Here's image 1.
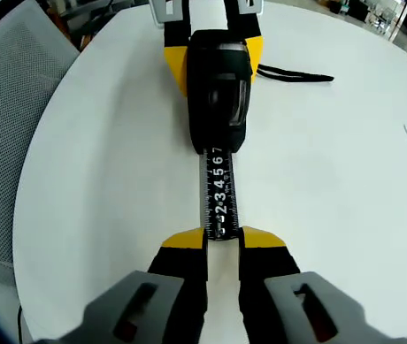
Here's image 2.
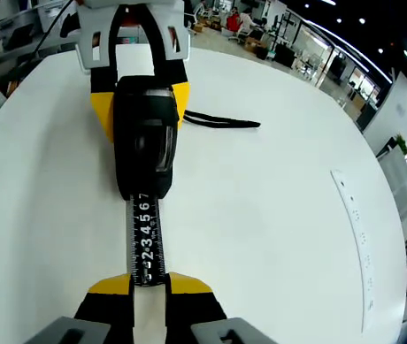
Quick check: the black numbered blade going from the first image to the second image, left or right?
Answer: left
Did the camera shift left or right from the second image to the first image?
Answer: left
